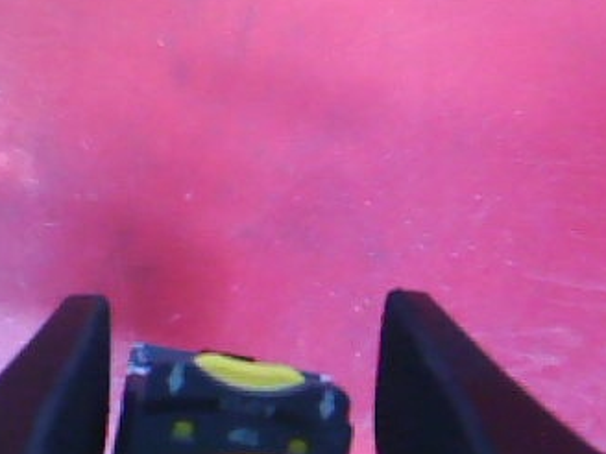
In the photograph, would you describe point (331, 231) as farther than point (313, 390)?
Yes

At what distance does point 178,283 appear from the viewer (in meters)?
0.177

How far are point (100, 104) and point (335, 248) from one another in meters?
0.054

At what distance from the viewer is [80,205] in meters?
0.174

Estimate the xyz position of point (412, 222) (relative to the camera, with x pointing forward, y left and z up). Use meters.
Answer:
(0.185, -0.022, 0.001)

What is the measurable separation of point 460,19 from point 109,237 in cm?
8.3

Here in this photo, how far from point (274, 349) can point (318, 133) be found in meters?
0.043

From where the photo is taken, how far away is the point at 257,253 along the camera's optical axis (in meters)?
0.180

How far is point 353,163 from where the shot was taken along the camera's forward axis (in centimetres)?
18.3

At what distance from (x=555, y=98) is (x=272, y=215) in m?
0.063

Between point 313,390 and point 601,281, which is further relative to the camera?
point 601,281

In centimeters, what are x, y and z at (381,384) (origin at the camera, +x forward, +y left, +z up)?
(11.8, -1.0, -2.0)

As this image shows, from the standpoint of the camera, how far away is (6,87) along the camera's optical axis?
0.170m

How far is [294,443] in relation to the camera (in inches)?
4.03

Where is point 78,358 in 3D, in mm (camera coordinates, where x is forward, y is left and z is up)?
(97, 24, -14)

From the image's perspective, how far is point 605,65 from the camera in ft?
0.627

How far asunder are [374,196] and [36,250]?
2.63 inches

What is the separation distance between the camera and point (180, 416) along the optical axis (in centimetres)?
10.2

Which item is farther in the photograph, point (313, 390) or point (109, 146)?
point (109, 146)

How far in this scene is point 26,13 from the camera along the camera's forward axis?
0.170m
